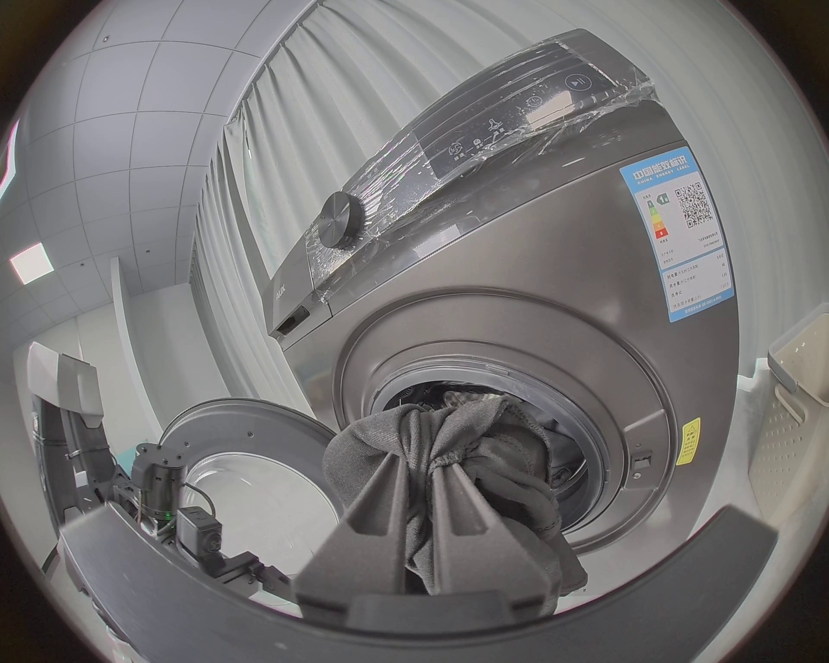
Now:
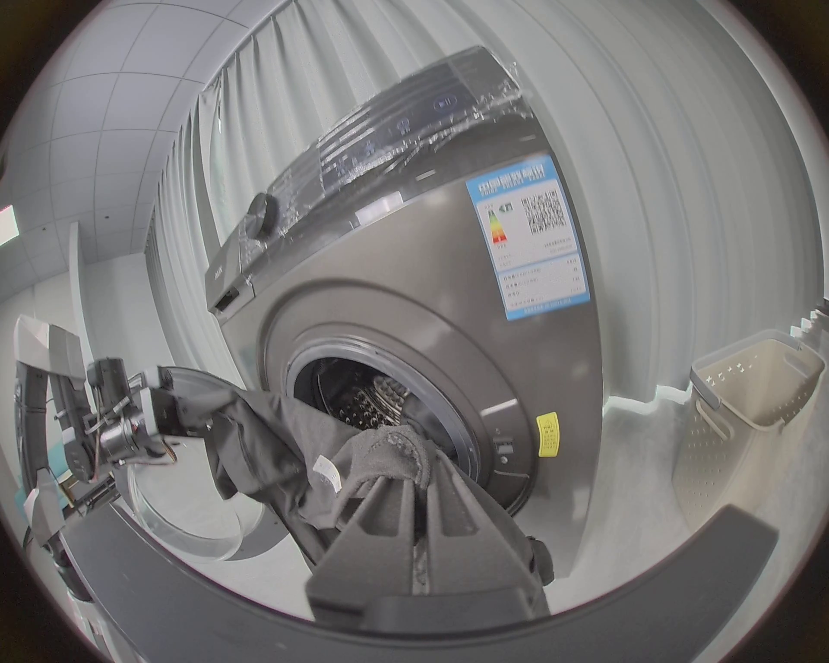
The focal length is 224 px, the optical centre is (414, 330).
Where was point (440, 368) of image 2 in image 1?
[585, 384]
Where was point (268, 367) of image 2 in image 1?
[346, 395]
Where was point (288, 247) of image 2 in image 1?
[382, 254]
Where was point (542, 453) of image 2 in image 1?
[679, 462]
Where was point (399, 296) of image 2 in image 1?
[545, 303]
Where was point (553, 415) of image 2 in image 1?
[698, 420]
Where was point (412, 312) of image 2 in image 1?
[560, 322]
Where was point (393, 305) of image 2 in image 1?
[535, 315]
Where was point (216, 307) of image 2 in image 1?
[279, 330]
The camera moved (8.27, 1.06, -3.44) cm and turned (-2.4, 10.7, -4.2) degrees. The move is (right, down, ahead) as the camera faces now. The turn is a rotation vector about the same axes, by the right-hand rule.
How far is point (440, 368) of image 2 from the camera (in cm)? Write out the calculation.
Same point in image 1: (585, 384)
Lens distortion: too large to triangulate
Depth ≈ 21.8 cm
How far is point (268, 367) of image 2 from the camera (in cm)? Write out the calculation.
Same point in image 1: (346, 395)
Lens distortion: too large to triangulate
Depth ≈ 34.9 cm
